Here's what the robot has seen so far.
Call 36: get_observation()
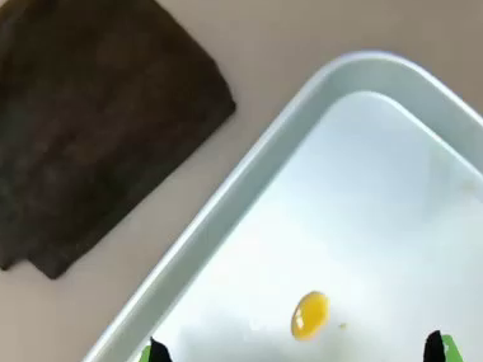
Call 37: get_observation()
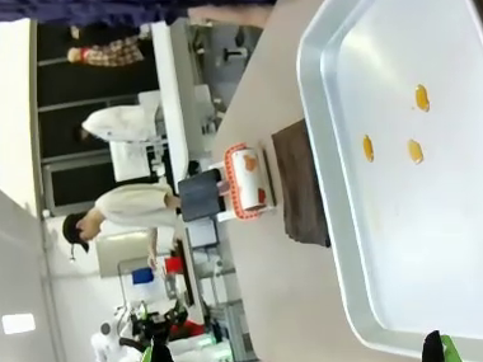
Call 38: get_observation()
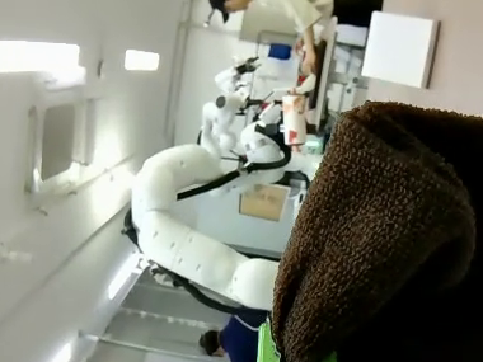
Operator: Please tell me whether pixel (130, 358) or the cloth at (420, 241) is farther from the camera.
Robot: pixel (130, 358)
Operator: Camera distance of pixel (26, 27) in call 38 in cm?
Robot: around 245.7 cm
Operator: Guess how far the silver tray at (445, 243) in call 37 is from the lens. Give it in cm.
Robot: around 35.6 cm
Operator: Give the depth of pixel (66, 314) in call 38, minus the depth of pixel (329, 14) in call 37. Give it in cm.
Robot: 303.8 cm
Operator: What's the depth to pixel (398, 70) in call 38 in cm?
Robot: around 68.5 cm
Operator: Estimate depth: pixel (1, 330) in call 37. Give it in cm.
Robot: around 360.4 cm
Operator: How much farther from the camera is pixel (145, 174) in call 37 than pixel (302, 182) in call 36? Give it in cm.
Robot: 549.0 cm
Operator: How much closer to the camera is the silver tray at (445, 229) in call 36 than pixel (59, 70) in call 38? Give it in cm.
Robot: 271.8 cm
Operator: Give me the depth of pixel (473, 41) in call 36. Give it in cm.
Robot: around 29.5 cm
